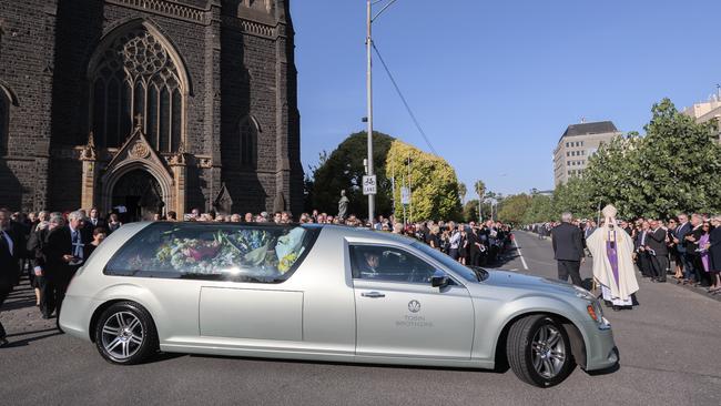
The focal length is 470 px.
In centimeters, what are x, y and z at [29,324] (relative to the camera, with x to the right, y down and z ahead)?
(-526, 193, 740)

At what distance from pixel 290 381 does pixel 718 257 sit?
1128cm

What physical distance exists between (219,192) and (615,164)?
1028 inches

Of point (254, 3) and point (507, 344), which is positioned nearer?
point (507, 344)

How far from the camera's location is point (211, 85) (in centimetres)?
2592

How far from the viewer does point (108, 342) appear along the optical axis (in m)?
5.25

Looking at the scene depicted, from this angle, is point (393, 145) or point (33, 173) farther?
point (393, 145)

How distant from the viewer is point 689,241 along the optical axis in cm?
1289

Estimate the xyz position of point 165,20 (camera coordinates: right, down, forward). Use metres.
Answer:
(-10.76, -10.09, 25.77)

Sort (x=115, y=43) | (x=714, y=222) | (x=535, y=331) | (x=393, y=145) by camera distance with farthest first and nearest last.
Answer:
(x=393, y=145), (x=115, y=43), (x=714, y=222), (x=535, y=331)

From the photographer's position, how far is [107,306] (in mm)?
5309

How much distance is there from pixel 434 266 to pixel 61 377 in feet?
13.0

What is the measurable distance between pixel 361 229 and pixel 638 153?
22948 millimetres

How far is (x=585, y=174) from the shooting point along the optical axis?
157 feet

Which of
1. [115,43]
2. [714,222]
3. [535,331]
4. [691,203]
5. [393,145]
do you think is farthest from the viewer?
[393,145]

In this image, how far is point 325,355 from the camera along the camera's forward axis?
15.7 feet

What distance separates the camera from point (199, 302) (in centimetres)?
502

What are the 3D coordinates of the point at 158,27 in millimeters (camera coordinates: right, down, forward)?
(-11064, -9609, 25469)

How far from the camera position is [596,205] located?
127 ft

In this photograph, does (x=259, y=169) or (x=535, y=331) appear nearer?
(x=535, y=331)

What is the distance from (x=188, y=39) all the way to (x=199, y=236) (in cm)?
2420

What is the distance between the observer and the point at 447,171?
53.2 m

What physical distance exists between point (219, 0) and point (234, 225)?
25.2 metres
